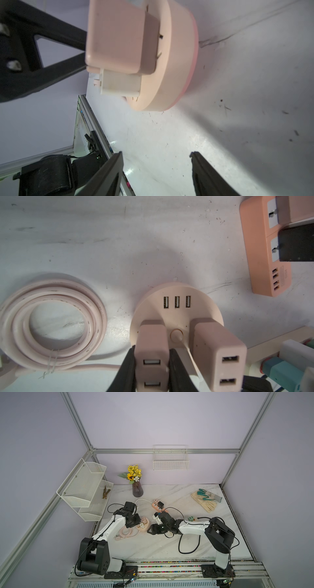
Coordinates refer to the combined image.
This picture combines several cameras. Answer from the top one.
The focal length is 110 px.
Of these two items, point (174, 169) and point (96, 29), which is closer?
point (96, 29)

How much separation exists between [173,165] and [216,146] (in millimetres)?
67

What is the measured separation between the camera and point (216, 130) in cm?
11.6

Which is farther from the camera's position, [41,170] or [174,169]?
[41,170]

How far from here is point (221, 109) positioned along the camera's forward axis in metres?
0.112

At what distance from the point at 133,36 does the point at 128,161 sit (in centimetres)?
23.3

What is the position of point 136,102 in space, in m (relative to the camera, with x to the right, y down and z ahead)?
(-0.019, 0.006, 0.112)

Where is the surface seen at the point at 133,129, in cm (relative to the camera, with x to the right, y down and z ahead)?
(-4.5, 6.4, 22.2)

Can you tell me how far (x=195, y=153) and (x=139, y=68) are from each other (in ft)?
0.260

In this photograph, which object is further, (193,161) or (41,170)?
(41,170)

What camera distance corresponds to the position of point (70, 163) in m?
0.252

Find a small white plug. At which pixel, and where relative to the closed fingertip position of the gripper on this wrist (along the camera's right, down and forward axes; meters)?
[120, 83], offset (-0.031, -0.061, 0.003)

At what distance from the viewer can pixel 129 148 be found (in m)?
0.230

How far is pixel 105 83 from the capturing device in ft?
0.305

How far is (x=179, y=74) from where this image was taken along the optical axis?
0.285 feet

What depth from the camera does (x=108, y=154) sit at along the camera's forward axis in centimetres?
29.8

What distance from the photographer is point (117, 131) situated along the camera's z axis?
26.5 centimetres

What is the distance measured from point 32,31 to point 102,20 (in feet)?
0.223
